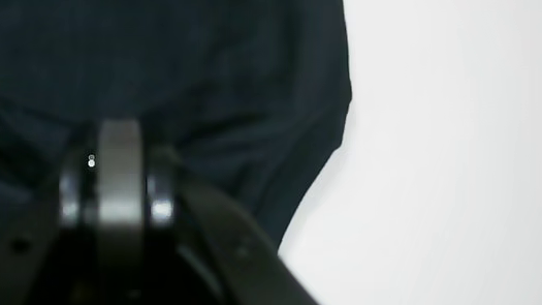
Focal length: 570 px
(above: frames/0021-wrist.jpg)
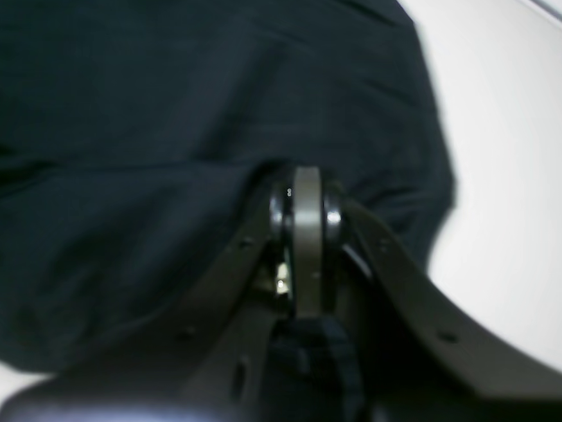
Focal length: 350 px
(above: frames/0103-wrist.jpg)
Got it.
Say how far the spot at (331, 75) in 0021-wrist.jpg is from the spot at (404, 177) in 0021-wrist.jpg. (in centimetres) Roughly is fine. 6 centimeters
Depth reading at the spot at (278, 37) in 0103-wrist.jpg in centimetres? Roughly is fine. 28 centimeters
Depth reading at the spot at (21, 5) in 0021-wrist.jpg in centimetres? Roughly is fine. 22 centimeters
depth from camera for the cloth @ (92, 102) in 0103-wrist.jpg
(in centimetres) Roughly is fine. 22 centimeters
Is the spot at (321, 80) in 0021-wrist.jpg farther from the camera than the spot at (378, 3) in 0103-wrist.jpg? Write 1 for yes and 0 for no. 0
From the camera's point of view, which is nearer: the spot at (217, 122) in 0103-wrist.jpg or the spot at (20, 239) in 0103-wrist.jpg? the spot at (20, 239) in 0103-wrist.jpg
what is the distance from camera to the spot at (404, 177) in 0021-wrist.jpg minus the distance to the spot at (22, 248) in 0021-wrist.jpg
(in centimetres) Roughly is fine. 22 centimeters
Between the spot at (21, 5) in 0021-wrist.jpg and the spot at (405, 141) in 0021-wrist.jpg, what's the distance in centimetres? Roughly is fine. 19 centimeters
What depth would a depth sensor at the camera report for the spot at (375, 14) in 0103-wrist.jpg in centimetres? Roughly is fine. 32 centimeters
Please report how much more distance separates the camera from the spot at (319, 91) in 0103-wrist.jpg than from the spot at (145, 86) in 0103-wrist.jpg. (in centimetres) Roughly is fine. 4 centimeters
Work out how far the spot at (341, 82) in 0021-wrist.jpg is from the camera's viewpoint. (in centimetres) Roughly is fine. 28 centimeters
